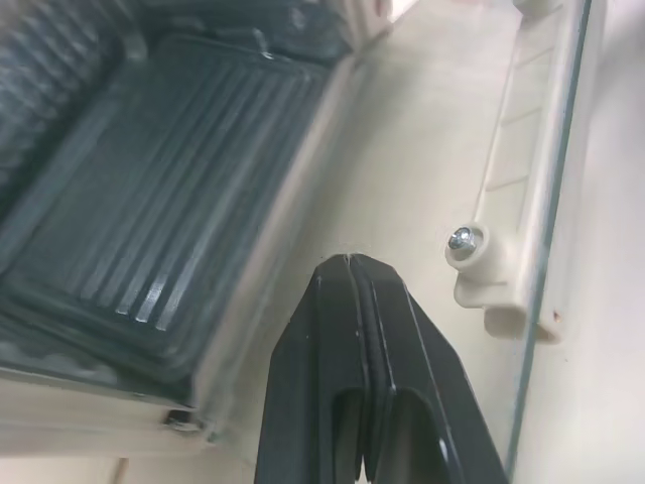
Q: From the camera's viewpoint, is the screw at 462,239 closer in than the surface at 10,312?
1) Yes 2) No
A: 1
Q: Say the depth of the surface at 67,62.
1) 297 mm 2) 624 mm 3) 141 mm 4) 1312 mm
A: 1
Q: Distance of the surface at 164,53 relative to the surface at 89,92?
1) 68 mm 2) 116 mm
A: 1
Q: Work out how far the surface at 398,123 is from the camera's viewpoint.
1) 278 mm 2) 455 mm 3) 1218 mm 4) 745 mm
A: 1
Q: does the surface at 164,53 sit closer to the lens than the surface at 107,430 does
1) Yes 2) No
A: 2
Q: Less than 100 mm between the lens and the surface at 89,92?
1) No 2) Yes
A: 1
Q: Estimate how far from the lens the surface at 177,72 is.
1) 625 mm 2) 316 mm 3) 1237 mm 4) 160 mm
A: 2
